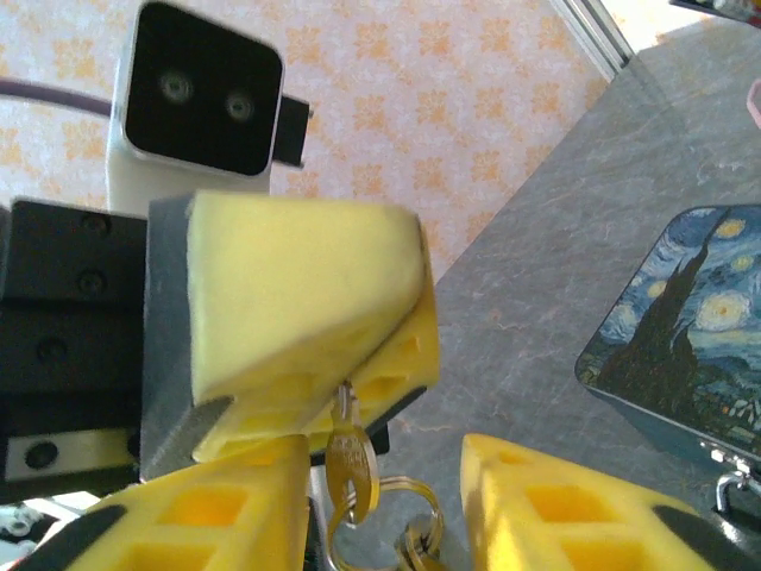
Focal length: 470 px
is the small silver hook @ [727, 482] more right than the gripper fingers Yes
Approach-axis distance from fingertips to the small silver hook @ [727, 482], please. 7.6 centimetres
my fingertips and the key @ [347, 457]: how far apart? 1.1 centimetres
